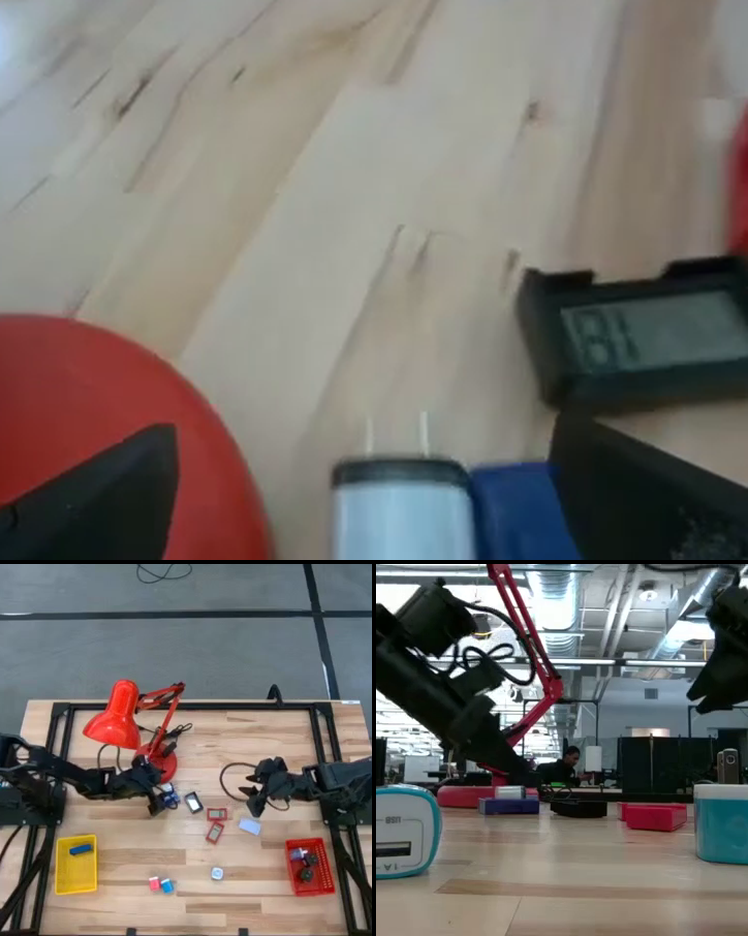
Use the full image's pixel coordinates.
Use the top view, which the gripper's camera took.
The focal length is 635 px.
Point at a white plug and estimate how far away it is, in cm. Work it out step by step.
Location: (399, 551)
Edges: (334, 535), (473, 535)
Span in the image = 473 - 334 = 139 px
Real span: about 2.6 cm
Depth = focal length * real span / span in the image = 635 * 2.6 / 139 = 11.9 cm
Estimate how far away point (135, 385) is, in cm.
14.7
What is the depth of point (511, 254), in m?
0.196
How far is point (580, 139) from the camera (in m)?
0.224
